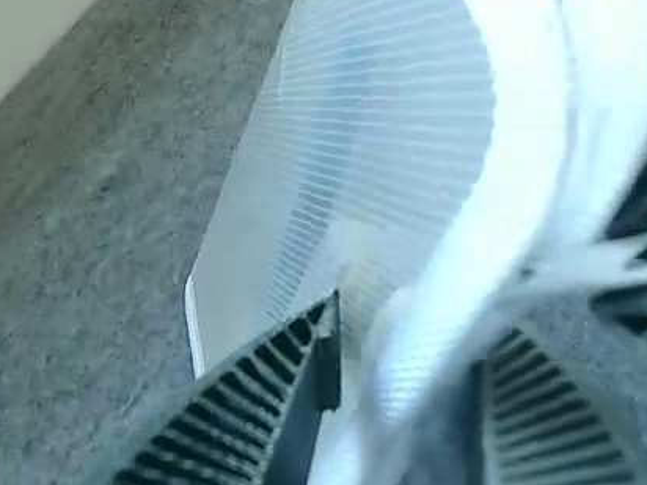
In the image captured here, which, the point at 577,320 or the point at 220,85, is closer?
the point at 577,320

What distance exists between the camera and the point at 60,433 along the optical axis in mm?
300

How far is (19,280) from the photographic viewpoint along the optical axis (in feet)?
1.16

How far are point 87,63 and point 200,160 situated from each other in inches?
5.12

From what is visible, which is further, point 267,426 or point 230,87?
point 230,87

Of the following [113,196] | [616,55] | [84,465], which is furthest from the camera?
[113,196]

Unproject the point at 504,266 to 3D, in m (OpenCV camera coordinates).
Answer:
(0.024, 0.003, 0.093)

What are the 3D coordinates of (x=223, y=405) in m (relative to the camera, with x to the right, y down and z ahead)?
(-0.014, 0.023, 0.105)

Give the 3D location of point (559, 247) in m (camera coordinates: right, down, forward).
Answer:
(0.031, 0.001, 0.091)

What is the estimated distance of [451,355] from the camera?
104 mm

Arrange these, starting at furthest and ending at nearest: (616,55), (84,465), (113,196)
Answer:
1. (113,196)
2. (84,465)
3. (616,55)

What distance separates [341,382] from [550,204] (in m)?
0.06

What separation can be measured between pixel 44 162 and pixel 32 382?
5.05 inches

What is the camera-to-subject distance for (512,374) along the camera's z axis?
0.11m

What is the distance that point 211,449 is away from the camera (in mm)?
96

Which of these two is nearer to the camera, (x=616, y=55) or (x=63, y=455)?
(x=616, y=55)

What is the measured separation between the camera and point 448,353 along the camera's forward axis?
0.10m

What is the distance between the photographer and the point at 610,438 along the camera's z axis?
93mm

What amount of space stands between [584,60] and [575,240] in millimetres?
23

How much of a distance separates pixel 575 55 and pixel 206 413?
7.0cm

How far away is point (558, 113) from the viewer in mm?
87

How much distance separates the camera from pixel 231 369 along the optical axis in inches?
4.42

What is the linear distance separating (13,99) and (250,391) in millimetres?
385
